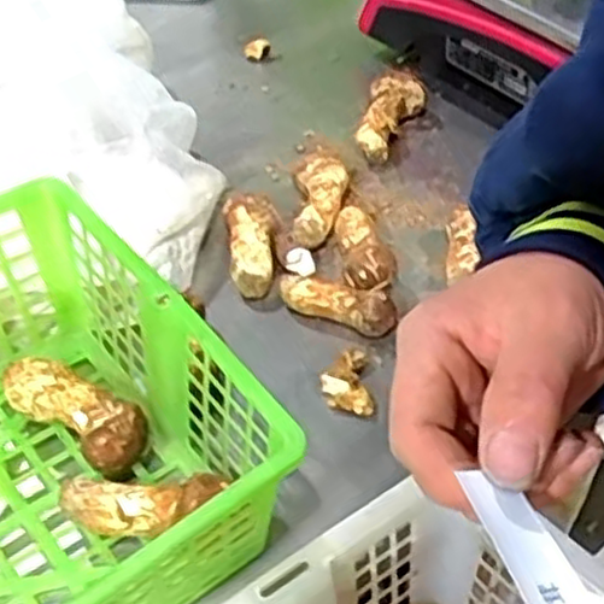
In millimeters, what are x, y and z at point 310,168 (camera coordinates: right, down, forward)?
(7, -90, 602)

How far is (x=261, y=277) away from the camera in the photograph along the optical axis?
21.56 inches

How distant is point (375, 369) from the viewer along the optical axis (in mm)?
514

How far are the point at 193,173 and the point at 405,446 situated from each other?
356mm

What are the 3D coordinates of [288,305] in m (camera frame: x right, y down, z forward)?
(-0.008, 0.003, 0.543)

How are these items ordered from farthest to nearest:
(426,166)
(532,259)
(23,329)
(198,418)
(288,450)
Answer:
(426,166), (23,329), (198,418), (288,450), (532,259)

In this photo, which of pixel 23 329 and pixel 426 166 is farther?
pixel 426 166

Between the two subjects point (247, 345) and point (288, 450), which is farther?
point (247, 345)

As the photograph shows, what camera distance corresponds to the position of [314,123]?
719 mm

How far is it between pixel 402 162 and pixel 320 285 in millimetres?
161

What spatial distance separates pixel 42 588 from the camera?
0.42 metres

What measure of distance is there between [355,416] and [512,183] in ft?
0.74

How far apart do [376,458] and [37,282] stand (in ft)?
0.68

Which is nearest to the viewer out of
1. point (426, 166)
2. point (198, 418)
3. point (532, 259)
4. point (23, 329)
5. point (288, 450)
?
point (532, 259)

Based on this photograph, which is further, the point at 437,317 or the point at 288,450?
the point at 288,450

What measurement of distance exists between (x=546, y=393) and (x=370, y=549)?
0.716 feet

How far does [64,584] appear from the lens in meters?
0.42

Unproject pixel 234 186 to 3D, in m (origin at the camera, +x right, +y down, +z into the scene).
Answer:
(-0.047, -0.082, 0.635)

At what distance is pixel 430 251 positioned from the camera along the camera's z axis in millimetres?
586

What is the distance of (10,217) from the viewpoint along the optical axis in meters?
0.46

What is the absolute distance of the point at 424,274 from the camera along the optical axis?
56.9 centimetres

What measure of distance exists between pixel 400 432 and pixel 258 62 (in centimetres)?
53.3

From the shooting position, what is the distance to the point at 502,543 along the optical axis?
0.23 meters
